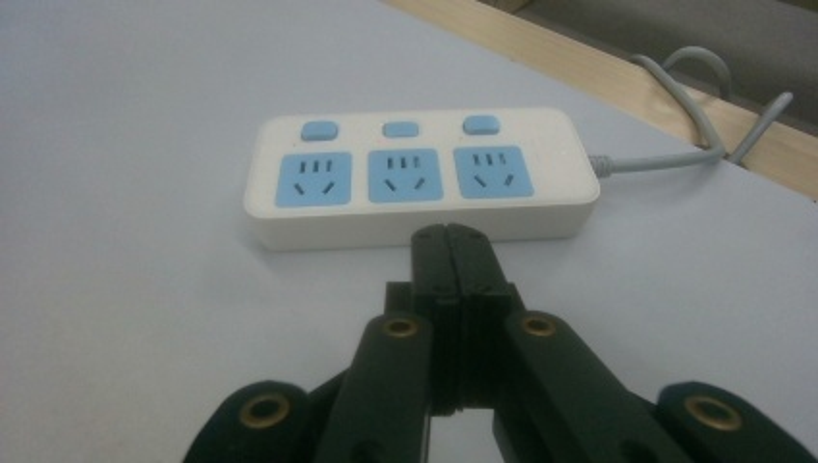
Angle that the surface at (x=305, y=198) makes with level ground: 1 degree
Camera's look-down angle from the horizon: 54 degrees
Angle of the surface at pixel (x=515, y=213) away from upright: 5 degrees
